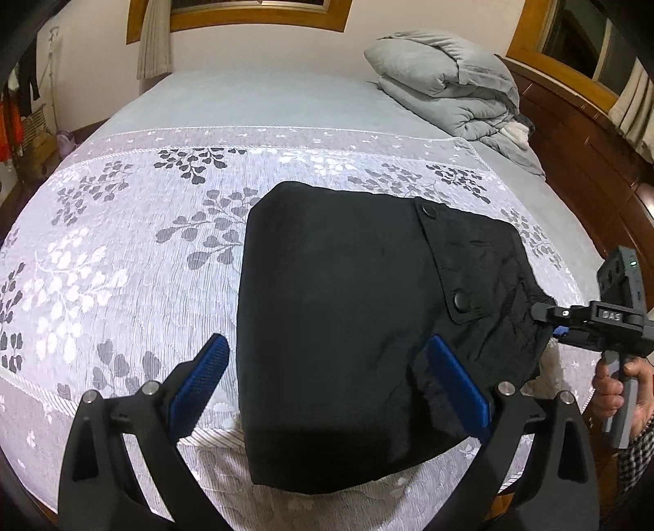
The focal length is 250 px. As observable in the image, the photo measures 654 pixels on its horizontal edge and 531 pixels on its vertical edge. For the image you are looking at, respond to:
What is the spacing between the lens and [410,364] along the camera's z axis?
14.3cm

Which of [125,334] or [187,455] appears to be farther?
[125,334]

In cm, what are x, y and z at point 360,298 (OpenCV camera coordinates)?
(2.1, 2.0, 16.4)

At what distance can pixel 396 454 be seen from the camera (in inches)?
4.25

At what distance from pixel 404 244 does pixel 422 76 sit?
99.2 cm

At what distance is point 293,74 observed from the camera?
3.481 feet

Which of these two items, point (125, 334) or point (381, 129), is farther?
point (381, 129)

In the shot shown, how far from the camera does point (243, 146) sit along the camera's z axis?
0.455 metres

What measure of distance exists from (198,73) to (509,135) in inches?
63.58

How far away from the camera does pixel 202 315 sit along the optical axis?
21.1cm

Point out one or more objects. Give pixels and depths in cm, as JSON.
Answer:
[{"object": "folded grey duvet", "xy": [446, 90], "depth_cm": 75.8}]

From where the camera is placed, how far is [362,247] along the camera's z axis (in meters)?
0.188

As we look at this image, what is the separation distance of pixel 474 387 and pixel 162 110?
94.5 cm

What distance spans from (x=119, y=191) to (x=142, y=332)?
279mm

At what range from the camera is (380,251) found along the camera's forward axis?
188mm

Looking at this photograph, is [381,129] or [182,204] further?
[381,129]

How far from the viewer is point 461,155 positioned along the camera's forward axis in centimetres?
65.2

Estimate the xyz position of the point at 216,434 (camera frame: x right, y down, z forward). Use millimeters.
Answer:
(-89, 132, 153)
